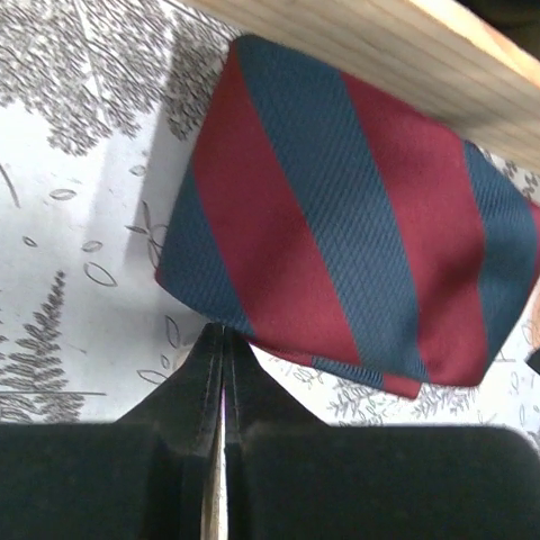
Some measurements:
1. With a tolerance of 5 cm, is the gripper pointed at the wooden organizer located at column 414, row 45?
nope
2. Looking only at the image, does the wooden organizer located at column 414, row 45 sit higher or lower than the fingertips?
higher
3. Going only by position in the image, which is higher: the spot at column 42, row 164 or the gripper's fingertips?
the spot at column 42, row 164
